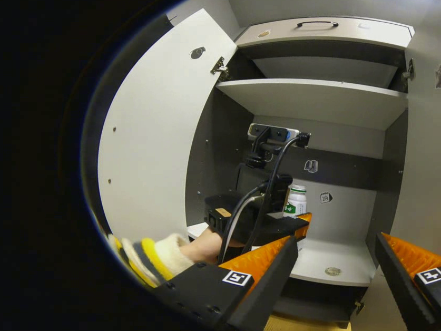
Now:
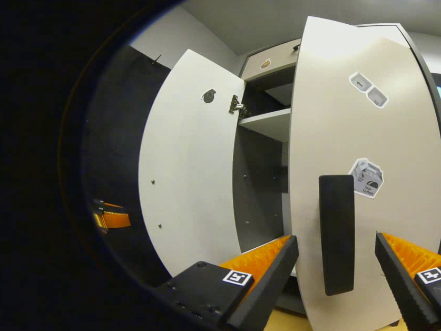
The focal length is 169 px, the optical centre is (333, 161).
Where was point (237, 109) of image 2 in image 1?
[219, 71]
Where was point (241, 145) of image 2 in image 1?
[211, 108]
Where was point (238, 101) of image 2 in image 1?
[223, 64]
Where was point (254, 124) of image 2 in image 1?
[230, 88]
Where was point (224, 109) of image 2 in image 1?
[207, 69]
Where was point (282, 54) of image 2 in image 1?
[283, 27]
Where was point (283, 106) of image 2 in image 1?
[265, 80]
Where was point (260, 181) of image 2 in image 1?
[220, 151]
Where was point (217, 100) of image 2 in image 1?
[203, 58]
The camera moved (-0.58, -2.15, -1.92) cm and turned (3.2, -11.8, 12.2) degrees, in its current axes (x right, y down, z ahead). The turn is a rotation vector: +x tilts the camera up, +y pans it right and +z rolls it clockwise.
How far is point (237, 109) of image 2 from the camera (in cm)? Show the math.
Match in image 1: (219, 71)
Lens distortion: too large to triangulate
Depth by eye ≈ 40.1 cm
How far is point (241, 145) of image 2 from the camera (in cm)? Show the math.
Match in image 1: (211, 108)
Lens distortion: too large to triangulate
Depth by eye ≈ 43.6 cm
